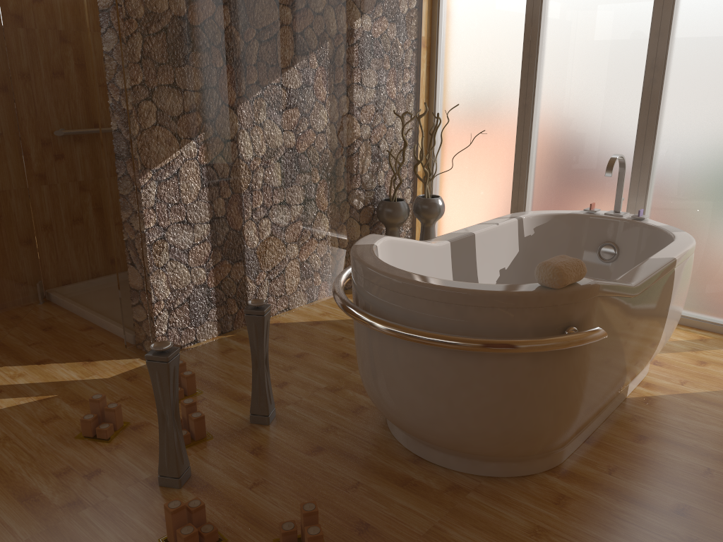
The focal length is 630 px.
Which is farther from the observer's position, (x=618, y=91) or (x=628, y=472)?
(x=618, y=91)

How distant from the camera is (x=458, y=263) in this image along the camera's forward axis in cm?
272

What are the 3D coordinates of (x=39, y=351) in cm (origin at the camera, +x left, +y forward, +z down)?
(153, 298, 38)

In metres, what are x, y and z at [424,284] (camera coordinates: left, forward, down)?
(-0.18, 1.78, 0.04)

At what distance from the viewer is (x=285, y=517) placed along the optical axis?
186 cm

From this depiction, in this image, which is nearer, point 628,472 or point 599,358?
point 599,358

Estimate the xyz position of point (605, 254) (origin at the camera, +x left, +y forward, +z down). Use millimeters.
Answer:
(-1212, 3111, -82)

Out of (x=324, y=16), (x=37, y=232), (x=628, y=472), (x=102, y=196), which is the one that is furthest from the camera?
(x=102, y=196)

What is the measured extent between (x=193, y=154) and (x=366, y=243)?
3.47 ft

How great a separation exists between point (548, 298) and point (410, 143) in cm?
244

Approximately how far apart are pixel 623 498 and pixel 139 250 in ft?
6.87

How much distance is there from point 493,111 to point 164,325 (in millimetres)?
2303

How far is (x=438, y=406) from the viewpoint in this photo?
6.19 feet

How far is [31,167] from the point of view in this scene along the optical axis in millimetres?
3478

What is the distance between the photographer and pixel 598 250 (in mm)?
3130

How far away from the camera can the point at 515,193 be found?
379cm

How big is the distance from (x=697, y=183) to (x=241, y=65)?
91.6 inches

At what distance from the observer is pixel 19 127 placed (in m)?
3.39

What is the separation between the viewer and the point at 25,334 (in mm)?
3163

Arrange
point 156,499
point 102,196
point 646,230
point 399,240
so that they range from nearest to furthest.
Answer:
point 156,499 < point 399,240 < point 646,230 < point 102,196

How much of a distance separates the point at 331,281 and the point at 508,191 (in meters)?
1.23

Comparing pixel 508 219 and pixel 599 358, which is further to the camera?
pixel 508 219

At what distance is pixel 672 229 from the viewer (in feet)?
9.35
